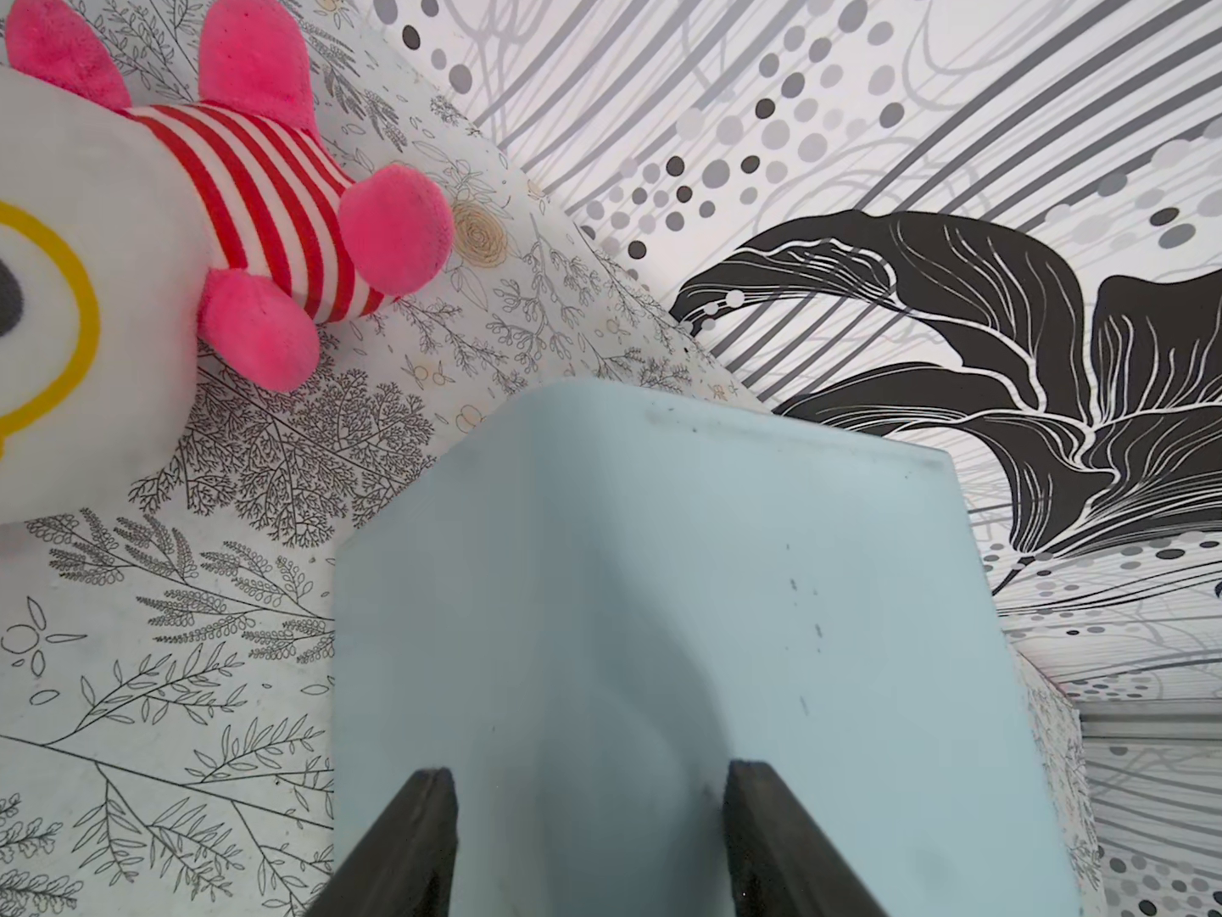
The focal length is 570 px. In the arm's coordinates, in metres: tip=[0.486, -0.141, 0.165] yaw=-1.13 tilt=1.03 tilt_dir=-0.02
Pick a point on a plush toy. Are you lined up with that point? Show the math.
Plush toy: at (14, 240)
Where the gripper would land, going straight down: (582, 789)
Offset right in the picture ≈ -0.109 m
Offset up in the picture ≈ 0.108 m
Picture right, in the arm's axes = (cos(yaw), sin(yaw)) = (cos(-1.13), sin(-1.13)) = (0.427, -0.904)
Picture up, in the arm's axes = (-sin(yaw), cos(yaw)) = (0.904, 0.427)
Move = offset right * picture right + offset up * picture up = -0.109 * (0.427, -0.904) + 0.108 * (0.904, 0.427) = (0.051, 0.145) m
Goal = tip + move = (0.486, -0.141) + (0.051, 0.145) = (0.537, 0.004) m
Distance to move = sqrt(0.051^2 + 0.145^2) = 0.154 m
Lined up (within 0.02 m)? 0.154 >= 0.02, so no
